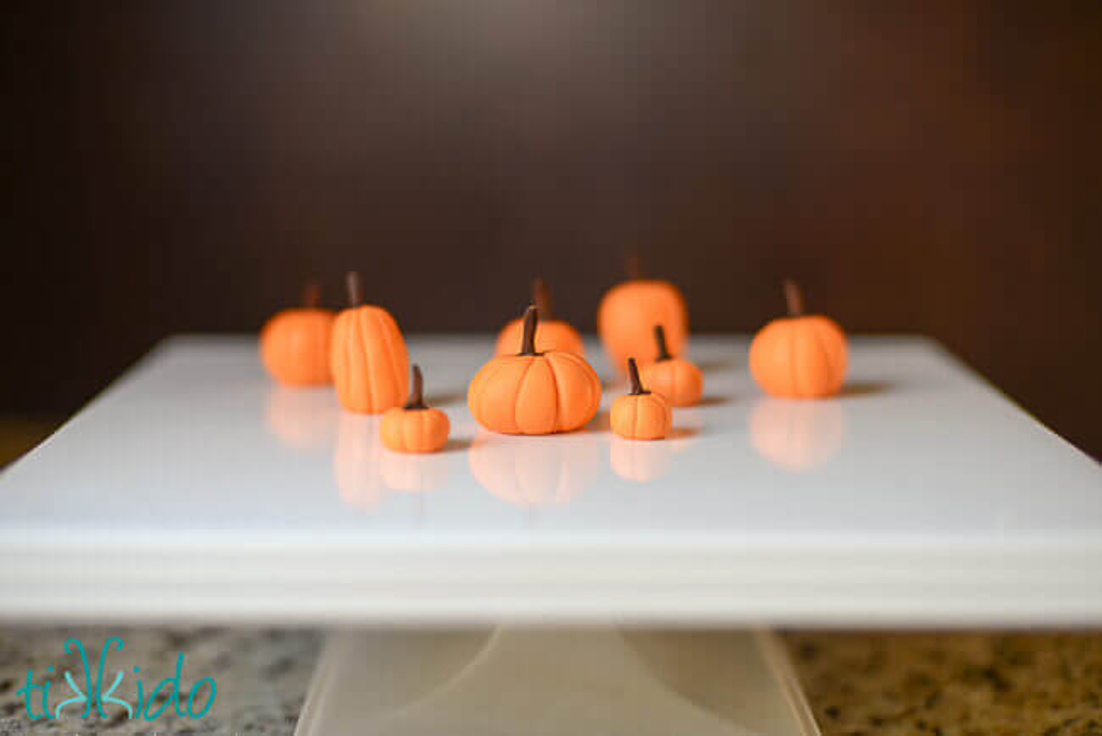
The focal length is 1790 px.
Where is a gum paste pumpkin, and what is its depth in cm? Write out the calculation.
Position in the image: (534, 389)
Edges: (467, 394), (599, 385)
Size in the image = √((599 − 467)² + (394 − 385)²) = 132 px
Real size ≈ 3.1 cm
Depth = focal length × real size ÷ size in the image = 1790 × 3.1 ÷ 132 = 42.0 cm
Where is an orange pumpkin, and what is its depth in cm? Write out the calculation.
Position in the image: (368, 356)
Edges: (355, 273), (377, 412)
Size in the image = √((377 − 355)² + (412 − 273)²) = 141 px
Real size ≈ 3.4 cm
Depth = focal length × real size ÷ size in the image = 1790 × 3.4 ÷ 141 = 43.2 cm
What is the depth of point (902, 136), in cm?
54.5
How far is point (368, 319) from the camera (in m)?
0.44
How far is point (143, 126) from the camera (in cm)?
54.2
